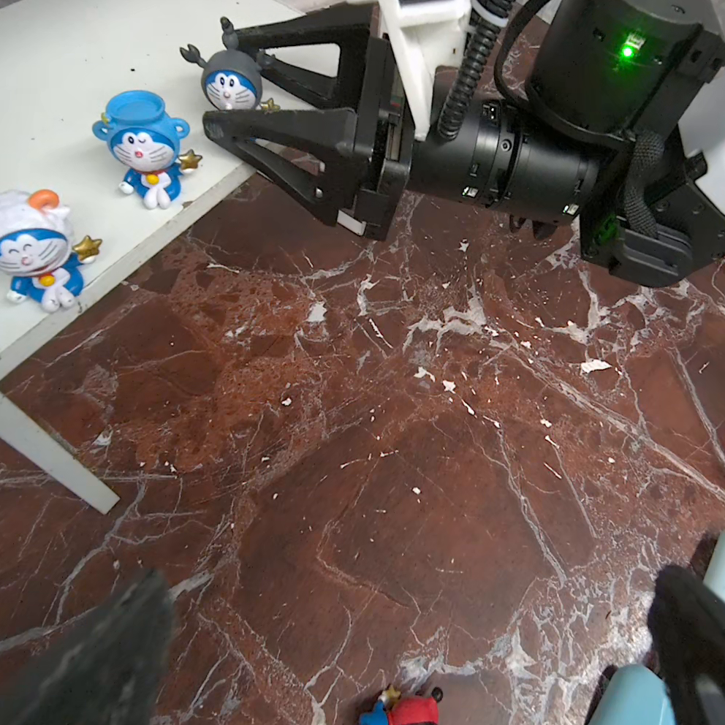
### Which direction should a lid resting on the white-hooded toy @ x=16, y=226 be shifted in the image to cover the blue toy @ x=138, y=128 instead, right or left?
Right.

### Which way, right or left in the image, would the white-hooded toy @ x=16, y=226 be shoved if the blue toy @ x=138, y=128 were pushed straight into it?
Left.

